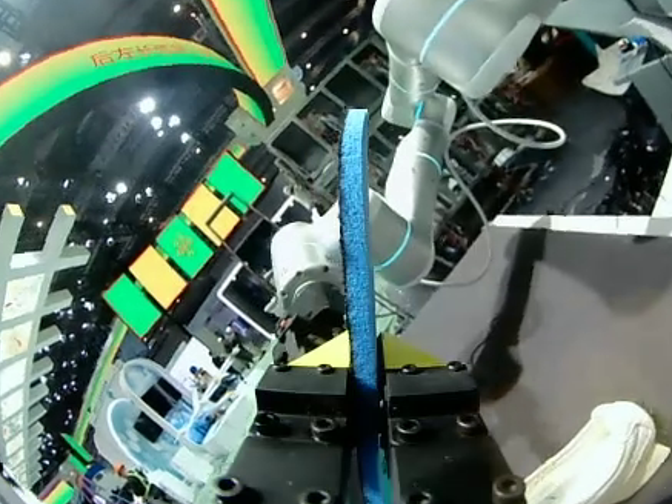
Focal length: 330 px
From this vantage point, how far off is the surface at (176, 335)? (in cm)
About 654.4 centimeters.
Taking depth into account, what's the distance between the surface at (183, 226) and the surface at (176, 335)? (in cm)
Roughly 241.8 centimeters.
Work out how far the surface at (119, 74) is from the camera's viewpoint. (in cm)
Roughly 317.2 centimeters.
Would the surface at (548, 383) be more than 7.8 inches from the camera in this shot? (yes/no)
Yes.
